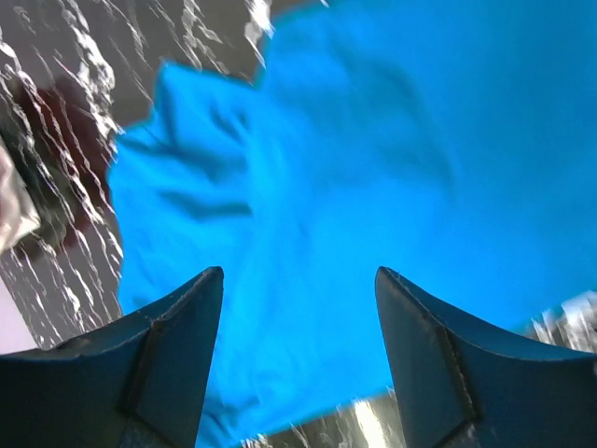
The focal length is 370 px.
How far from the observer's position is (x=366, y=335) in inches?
11.14

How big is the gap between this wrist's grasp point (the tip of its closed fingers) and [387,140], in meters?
0.122

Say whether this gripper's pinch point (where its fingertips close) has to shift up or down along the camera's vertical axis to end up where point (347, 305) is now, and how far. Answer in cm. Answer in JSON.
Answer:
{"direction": "down", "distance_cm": 4.0}

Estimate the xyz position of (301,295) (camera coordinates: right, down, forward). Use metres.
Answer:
(0.000, 0.055, 0.300)

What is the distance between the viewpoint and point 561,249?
20.1 cm

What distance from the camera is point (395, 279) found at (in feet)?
0.412

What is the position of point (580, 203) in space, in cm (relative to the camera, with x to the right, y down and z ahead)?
(14.6, -1.3, 18.9)

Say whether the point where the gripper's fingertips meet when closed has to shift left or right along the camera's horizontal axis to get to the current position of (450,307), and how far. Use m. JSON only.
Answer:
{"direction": "right", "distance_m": 0.042}

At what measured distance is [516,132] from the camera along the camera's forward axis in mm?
194

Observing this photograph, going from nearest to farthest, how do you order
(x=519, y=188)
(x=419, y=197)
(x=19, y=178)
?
(x=519, y=188) < (x=419, y=197) < (x=19, y=178)

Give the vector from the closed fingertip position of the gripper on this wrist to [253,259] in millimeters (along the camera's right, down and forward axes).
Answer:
(-40, 7, 162)

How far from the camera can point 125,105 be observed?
13.62 inches

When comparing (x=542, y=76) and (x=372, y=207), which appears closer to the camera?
(x=542, y=76)

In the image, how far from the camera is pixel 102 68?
346 mm

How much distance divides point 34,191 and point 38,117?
0.382 feet

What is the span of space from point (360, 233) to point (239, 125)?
0.122m

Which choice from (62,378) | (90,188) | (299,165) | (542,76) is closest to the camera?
(62,378)

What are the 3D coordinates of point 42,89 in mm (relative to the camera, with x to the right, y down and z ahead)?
(-294, -157, 408)

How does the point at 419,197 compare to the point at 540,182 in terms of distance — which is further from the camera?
the point at 419,197

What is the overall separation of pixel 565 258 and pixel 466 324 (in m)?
0.156

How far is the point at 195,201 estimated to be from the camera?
0.324 metres

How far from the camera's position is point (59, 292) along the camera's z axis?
56.1 cm

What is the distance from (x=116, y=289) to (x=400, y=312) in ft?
1.467

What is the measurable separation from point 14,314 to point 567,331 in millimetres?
856

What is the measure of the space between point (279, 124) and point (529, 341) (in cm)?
21.9

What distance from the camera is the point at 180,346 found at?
0.099 m
